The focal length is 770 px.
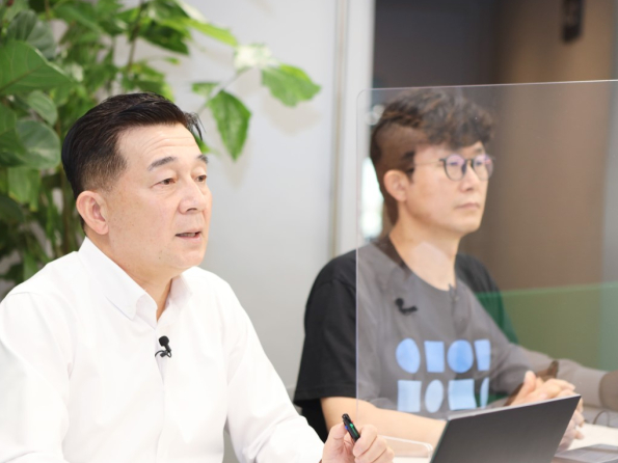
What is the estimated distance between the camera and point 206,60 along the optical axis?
342cm

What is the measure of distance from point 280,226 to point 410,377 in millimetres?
1767

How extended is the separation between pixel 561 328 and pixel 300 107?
197 cm

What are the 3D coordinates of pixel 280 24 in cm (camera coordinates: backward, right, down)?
(-339, -12, -91)

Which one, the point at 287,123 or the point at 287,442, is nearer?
the point at 287,442

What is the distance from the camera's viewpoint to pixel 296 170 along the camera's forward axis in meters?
3.43

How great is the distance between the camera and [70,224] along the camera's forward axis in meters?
2.73

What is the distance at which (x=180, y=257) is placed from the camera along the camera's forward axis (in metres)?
1.45

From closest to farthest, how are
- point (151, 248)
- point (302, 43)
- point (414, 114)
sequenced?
point (151, 248) → point (414, 114) → point (302, 43)

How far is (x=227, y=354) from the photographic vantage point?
1.63m

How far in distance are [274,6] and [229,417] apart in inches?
88.7

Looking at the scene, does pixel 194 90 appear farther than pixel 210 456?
Yes

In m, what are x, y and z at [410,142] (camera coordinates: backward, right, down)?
(-1.79, 0.24, -0.21)

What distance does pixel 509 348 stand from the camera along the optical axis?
5.80 feet

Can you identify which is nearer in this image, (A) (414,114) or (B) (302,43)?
(A) (414,114)

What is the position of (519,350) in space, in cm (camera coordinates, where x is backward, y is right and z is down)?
(-176, 48, 27)

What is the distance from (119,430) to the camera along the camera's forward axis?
4.59ft

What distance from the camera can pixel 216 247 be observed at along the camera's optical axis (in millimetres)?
3419

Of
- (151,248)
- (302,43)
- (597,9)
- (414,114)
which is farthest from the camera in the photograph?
(302,43)

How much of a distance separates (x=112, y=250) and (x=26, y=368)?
31 centimetres

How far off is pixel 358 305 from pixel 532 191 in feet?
1.52

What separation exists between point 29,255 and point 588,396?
1.83 meters

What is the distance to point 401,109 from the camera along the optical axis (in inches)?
69.2
